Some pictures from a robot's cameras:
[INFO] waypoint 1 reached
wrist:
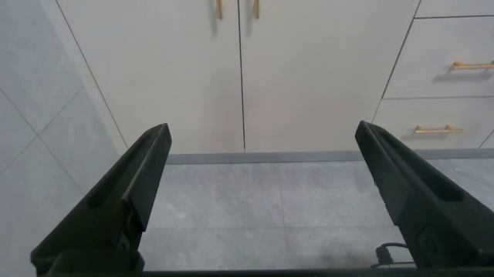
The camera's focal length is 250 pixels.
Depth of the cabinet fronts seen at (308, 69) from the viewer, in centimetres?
70.0 cm.
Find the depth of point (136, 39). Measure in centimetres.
63.4 cm.
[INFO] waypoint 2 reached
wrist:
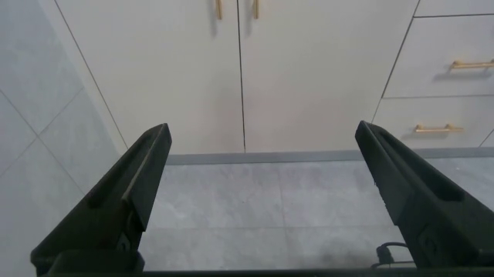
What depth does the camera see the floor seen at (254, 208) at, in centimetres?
90.9 cm.
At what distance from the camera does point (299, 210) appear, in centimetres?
89.7 cm.
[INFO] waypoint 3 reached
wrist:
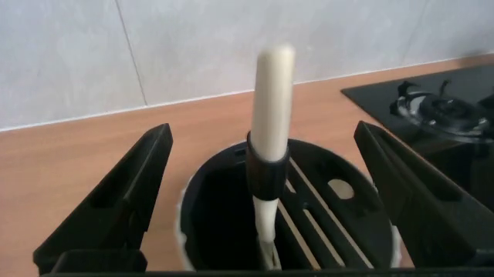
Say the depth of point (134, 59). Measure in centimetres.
55.5 cm.
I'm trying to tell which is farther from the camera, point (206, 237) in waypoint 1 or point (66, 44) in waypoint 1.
Point (206, 237) in waypoint 1.
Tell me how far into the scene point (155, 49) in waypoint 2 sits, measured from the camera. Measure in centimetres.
65.2 cm.
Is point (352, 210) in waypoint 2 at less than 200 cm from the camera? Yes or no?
Yes.
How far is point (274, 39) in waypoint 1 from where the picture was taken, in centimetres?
63.9 cm.
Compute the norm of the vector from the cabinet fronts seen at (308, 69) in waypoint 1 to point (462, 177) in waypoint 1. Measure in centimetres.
78.4 cm.
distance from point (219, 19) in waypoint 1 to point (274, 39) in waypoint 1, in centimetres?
14.6 cm.
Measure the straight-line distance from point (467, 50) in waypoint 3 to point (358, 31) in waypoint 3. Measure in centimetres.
49.5 cm.
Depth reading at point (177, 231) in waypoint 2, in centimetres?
85.7 cm.
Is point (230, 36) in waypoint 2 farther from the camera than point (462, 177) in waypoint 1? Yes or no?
No.
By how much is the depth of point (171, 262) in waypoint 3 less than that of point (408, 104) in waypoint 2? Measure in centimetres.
46.1 cm.
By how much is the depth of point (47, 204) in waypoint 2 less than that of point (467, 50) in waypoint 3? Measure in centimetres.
27.3 cm.
